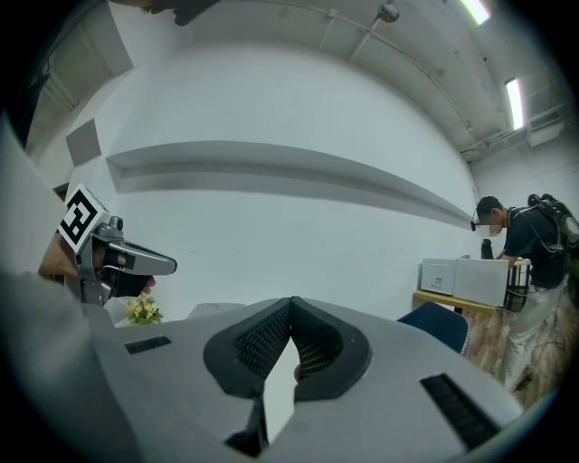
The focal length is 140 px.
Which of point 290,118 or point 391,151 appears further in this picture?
point 391,151

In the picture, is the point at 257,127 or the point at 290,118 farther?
the point at 290,118

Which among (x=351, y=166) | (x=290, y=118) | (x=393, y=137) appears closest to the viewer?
(x=290, y=118)

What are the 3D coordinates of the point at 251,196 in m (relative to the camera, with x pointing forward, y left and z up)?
(0.598, 0.181, 0.155)

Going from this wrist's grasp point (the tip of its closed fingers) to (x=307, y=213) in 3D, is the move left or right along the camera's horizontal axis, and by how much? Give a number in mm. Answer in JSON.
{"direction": "right", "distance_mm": 85}

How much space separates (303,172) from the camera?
667mm

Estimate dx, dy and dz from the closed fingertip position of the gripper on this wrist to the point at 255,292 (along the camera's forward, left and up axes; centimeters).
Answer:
(45.1, 14.7, -21.9)

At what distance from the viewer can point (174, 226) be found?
0.507 m

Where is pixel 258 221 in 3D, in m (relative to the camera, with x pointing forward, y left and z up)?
(0.594, 0.144, 0.042)

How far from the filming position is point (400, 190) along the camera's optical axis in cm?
78.9

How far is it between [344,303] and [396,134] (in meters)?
1.174

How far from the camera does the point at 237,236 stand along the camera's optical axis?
0.568 metres

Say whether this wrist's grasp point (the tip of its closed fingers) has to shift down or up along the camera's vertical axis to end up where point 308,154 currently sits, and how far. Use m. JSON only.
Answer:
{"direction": "up", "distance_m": 0.382}

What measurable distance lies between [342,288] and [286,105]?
3.168ft

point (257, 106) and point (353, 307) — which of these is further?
point (353, 307)

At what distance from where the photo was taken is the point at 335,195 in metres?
0.694

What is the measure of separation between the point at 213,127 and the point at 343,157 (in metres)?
0.570

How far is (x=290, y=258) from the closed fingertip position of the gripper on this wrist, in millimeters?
507

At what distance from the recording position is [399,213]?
2.628 feet

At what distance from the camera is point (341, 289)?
0.645 metres

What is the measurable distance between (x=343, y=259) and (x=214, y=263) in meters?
0.609

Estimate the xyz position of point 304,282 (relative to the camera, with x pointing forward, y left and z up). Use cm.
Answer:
(60.9, -6.3, -24.2)

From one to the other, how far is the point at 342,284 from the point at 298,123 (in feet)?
2.643

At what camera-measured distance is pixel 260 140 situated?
1.550 ft

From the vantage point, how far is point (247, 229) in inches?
22.86

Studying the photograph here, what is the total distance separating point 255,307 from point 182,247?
61.4 centimetres

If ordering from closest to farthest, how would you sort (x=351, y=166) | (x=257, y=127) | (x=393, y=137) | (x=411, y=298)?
(x=257, y=127), (x=351, y=166), (x=393, y=137), (x=411, y=298)
